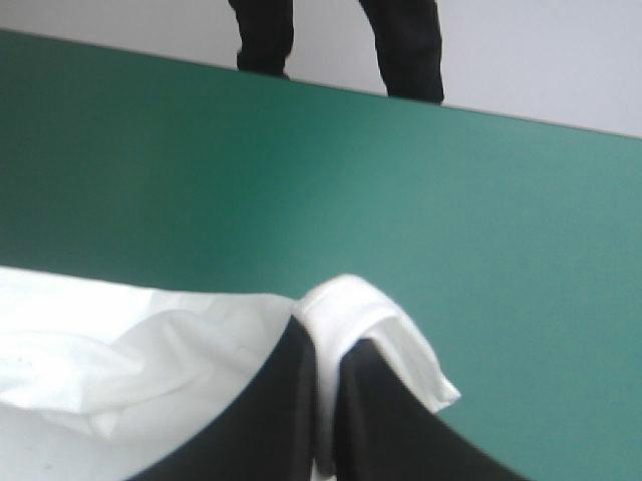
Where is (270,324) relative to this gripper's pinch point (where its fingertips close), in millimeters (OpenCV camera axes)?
(-43, 58, 296)

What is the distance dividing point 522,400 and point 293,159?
299mm

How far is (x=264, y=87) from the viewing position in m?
0.552

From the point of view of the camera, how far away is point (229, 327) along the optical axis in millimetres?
420

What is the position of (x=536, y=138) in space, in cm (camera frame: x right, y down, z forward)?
(21.9, -8.0, 50.6)

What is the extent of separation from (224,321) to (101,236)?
153 mm

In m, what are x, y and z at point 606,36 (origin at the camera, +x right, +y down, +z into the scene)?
(0.846, -0.534, 1.476)

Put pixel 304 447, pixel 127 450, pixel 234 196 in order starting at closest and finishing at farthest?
pixel 304 447
pixel 127 450
pixel 234 196

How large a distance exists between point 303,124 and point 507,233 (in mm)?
232

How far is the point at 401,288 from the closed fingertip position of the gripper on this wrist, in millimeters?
329

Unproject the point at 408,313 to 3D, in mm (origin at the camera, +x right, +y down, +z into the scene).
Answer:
(78, 84, 432)

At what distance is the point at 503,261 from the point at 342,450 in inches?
15.77

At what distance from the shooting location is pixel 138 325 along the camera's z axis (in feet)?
1.396

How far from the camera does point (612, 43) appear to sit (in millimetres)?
1463

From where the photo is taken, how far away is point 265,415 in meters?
0.076

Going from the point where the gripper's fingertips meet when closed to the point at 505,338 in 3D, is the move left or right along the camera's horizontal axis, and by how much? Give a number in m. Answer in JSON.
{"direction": "right", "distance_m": 0.154}

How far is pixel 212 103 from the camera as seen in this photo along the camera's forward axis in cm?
54.5

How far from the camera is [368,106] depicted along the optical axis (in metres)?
0.535

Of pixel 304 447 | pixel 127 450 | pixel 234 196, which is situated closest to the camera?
pixel 304 447

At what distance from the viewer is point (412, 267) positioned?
1.479ft

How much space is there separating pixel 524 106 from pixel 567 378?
1128 mm

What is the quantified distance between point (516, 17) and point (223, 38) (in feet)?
2.962

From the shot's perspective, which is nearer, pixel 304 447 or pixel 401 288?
pixel 304 447

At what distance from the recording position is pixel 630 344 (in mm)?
413

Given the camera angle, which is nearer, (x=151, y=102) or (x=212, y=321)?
(x=212, y=321)

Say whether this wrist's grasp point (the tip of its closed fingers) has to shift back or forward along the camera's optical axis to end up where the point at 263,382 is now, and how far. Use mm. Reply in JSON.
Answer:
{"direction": "back", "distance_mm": 36}
